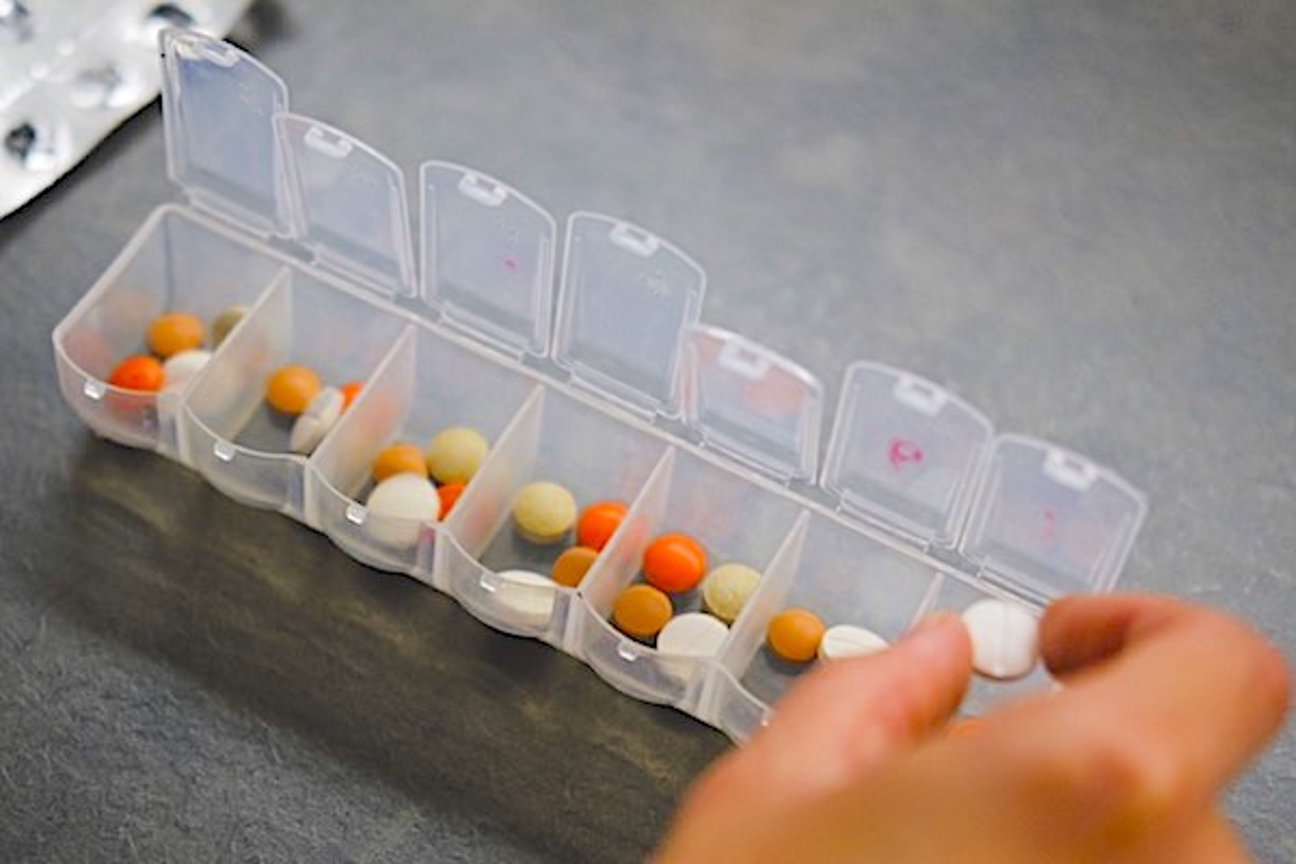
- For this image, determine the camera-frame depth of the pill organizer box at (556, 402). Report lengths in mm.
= 435
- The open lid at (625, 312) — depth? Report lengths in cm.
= 42.6
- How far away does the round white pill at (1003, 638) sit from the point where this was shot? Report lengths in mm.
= 397
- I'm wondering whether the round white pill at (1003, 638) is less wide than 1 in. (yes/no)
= yes
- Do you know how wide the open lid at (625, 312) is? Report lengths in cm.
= 1.8
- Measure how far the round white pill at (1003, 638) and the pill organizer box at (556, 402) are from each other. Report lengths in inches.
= 2.8
